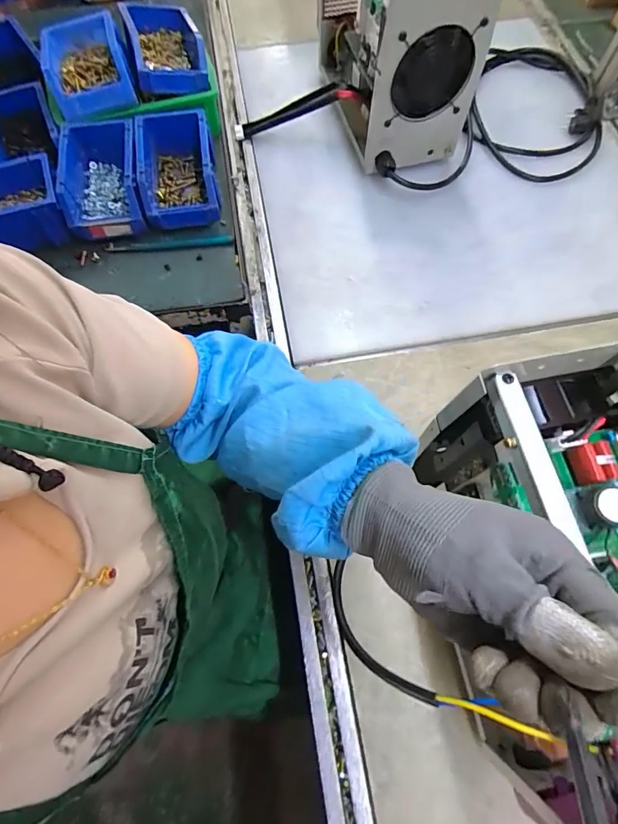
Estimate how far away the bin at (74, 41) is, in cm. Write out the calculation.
Edges: (72, 19), (99, 115)
Actual span ~ 14.6 cm
Span in the image = sqrt((99 - 72)**2 + (115 - 19)**2) = 100 px
Focal length ~ 420 px
Depth = focal length * actual span / span in the image = 420 * 14.6 / 100 = 61.3 cm
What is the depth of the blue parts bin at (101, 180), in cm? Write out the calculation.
Edges: (101, 121), (101, 240)
Actual span ~ 17.0 cm
Span in the image = 240 - 121 = 119 px
Depth = focal length * actual span / span in the image = 420 * 17.0 / 119 = 60.0 cm
